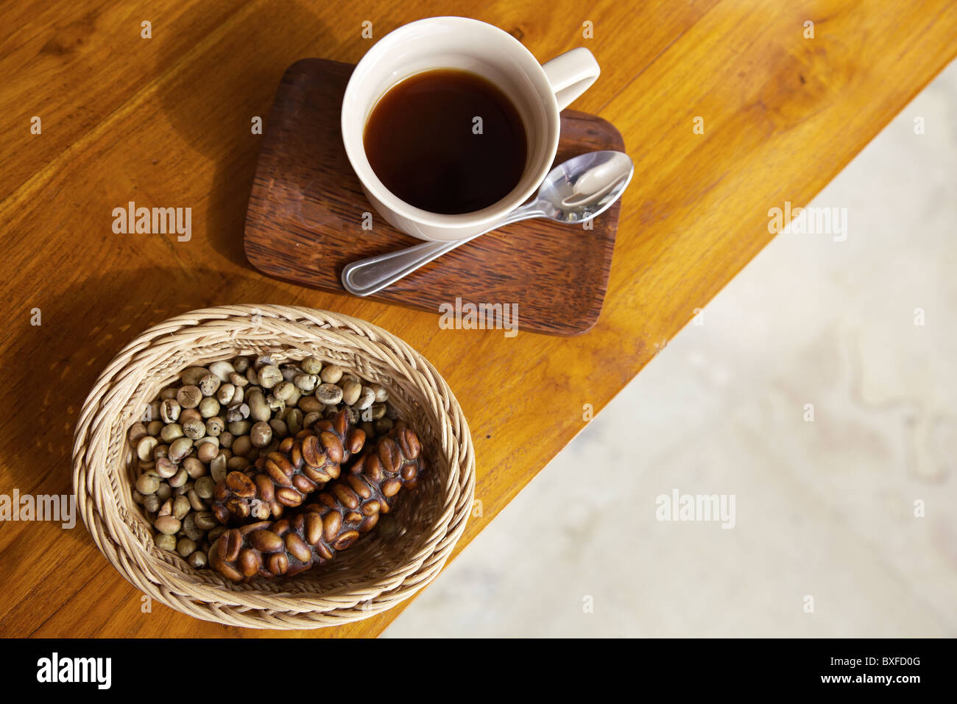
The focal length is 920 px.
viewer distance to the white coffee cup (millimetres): 392
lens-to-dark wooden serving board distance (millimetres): 423
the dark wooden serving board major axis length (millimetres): 170
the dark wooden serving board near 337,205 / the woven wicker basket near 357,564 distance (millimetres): 163
